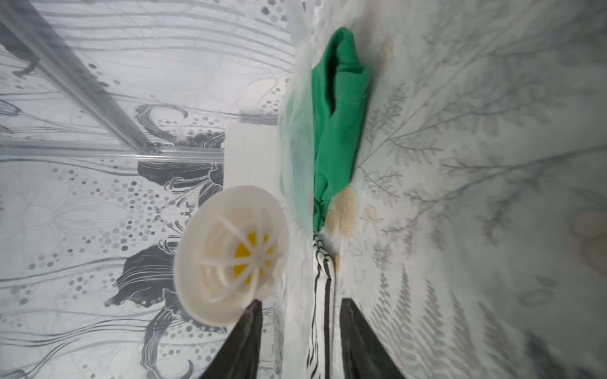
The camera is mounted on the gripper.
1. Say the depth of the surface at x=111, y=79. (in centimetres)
41.3 centimetres.
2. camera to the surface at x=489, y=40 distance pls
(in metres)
0.079 metres.
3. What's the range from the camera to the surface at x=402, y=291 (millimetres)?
124 millimetres.
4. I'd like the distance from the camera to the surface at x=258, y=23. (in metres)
0.326 metres.
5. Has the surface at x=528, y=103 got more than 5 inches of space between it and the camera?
Nope.
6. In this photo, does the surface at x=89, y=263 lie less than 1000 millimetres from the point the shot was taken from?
Yep.
